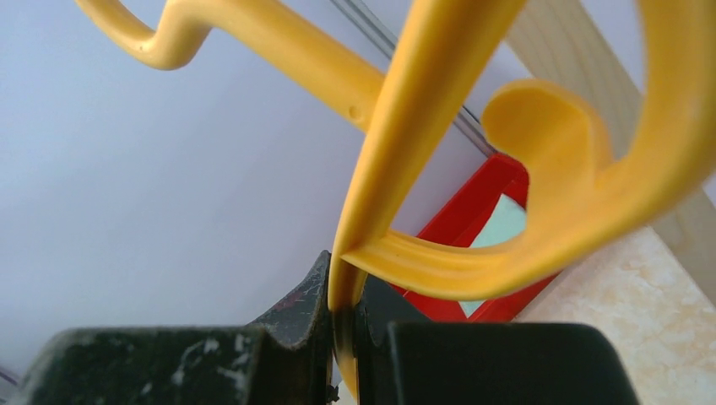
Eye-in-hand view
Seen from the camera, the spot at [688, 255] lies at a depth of 17 centimetres.
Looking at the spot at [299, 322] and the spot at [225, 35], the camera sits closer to the spot at [299, 322].
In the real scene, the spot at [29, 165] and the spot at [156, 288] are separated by 31 centimetres, point to point.
